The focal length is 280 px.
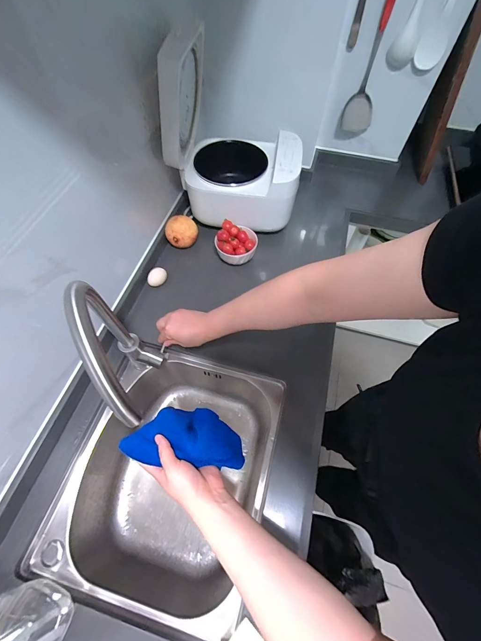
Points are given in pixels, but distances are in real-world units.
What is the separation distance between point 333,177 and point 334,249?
0.374 meters

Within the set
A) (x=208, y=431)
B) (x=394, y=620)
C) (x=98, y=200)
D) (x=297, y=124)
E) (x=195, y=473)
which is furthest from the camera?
(x=297, y=124)

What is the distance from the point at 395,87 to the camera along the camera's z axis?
81.1cm

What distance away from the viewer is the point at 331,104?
2.973 feet

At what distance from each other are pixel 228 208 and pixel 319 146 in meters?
0.512

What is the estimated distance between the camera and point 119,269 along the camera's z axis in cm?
81.5

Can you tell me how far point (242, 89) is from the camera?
0.924 metres

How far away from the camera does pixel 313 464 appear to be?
0.595 m

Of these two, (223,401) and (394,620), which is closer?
(394,620)

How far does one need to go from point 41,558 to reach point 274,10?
1.321 meters

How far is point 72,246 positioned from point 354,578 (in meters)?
0.974

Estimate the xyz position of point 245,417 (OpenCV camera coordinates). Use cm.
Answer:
(1.5, 27.2, 78.2)

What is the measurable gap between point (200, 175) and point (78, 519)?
2.721 feet

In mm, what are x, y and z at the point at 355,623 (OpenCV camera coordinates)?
(114, 298, 274)

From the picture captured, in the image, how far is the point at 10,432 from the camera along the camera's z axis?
0.737 meters

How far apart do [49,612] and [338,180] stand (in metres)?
1.318

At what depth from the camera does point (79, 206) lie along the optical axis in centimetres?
73.7

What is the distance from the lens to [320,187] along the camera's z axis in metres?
1.075

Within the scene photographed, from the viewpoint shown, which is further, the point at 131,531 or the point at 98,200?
the point at 98,200

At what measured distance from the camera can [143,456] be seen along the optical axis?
42.0cm

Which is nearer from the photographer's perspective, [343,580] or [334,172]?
[343,580]

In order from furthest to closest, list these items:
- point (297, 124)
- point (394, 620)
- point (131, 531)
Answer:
point (297, 124)
point (131, 531)
point (394, 620)

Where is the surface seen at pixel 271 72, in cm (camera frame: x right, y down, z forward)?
(9.4, -75.6, 85.7)
